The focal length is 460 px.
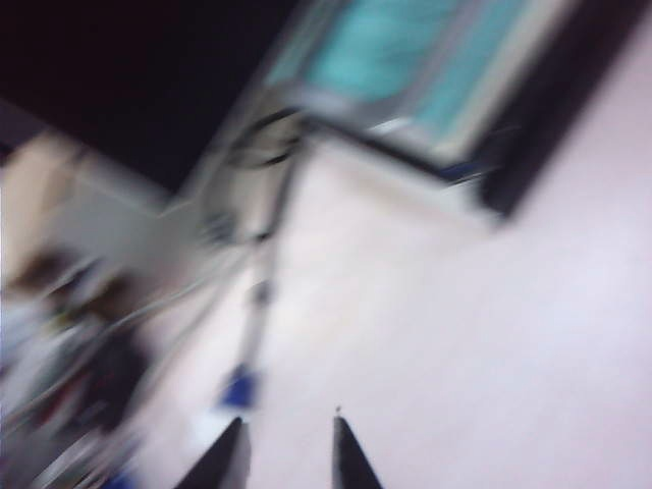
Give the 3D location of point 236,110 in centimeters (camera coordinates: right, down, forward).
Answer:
(-5.8, -8.1, 27.7)

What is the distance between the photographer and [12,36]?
194 millimetres

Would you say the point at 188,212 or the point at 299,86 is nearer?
the point at 299,86

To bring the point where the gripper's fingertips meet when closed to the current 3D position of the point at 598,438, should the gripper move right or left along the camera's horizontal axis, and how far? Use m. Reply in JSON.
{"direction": "right", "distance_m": 0.165}

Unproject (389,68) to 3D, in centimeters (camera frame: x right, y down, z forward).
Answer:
(4.0, -13.0, 34.1)

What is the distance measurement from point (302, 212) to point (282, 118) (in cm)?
10.4

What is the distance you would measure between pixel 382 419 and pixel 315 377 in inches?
2.85

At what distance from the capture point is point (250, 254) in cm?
49.5

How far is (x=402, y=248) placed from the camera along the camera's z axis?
0.396 m

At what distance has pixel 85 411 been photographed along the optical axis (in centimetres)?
49.6

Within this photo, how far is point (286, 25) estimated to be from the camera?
10.79 inches

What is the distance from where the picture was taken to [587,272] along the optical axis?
1.019ft

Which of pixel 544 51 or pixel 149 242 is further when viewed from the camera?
pixel 149 242

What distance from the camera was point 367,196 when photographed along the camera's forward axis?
1.437 ft

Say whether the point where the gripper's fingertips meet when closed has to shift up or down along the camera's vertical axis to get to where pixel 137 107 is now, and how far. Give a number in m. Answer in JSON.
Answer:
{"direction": "up", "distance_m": 0.109}

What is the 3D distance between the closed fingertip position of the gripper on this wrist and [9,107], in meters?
0.201

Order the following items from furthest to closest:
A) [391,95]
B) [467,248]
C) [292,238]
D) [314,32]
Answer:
[292,238] → [314,32] → [467,248] → [391,95]

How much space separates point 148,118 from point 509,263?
259 mm

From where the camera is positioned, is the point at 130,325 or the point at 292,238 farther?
the point at 130,325

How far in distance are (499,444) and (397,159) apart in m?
0.217

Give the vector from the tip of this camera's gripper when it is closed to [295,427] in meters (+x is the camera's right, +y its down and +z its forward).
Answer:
(-0.023, 0.114, 0.292)

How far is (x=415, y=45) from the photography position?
1.101 feet

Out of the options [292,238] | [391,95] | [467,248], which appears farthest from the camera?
[292,238]

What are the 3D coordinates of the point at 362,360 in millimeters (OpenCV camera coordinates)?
(22, 93, 377)

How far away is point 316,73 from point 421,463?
1.010 ft

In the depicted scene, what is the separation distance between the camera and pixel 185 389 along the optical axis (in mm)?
472
